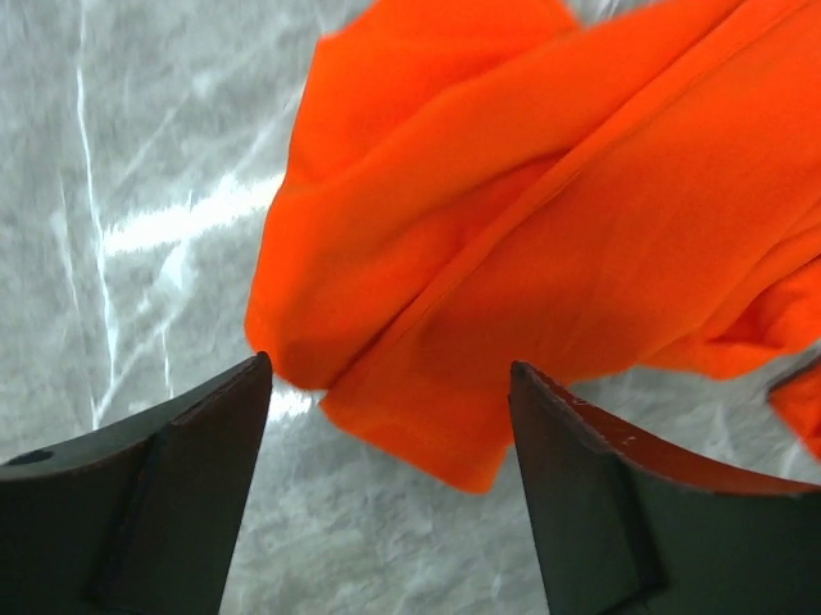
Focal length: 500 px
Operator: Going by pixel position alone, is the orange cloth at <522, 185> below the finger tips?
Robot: no
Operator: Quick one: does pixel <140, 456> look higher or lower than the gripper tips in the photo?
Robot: lower
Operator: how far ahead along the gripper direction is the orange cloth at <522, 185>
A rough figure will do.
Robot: 52 mm
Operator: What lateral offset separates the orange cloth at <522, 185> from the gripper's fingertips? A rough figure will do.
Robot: right by 42 mm
